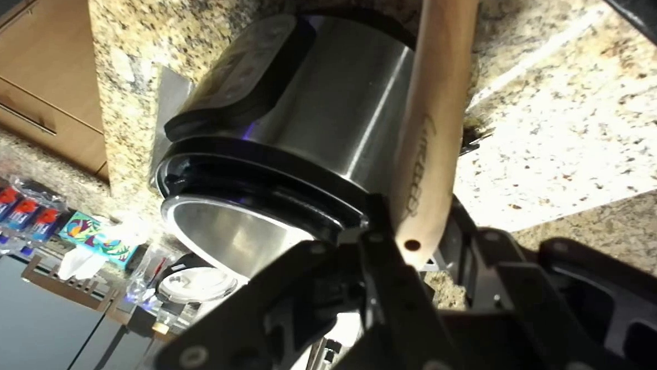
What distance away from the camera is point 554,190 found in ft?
1.48

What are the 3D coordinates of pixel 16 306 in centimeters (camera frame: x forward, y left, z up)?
(431.6, 323.0, -125.4)

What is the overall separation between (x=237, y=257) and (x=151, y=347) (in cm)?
469.6

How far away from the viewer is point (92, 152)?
1170 millimetres

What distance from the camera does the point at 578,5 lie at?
0.940ft

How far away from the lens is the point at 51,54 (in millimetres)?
1216

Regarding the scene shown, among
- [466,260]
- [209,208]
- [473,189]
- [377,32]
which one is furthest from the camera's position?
[473,189]

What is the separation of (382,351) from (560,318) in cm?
3.8

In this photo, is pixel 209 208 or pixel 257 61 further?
pixel 209 208

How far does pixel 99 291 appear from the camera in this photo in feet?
7.63

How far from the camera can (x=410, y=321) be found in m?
0.08

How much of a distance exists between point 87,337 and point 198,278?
13.576 feet

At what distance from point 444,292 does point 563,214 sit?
8.66 inches

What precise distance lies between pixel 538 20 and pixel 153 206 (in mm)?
979

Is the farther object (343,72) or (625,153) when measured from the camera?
(625,153)

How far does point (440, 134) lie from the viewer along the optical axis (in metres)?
0.14

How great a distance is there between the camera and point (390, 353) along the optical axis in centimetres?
8.0

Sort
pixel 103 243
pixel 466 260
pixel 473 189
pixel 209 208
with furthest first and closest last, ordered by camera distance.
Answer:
pixel 103 243 > pixel 473 189 > pixel 209 208 > pixel 466 260

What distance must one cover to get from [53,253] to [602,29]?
5.553 ft

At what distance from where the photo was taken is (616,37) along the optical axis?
0.967ft

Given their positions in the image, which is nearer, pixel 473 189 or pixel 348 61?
pixel 348 61

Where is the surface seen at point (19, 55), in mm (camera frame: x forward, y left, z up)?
(1180, 876, 369)

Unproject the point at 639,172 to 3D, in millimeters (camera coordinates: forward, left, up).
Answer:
(387, -303, 12)
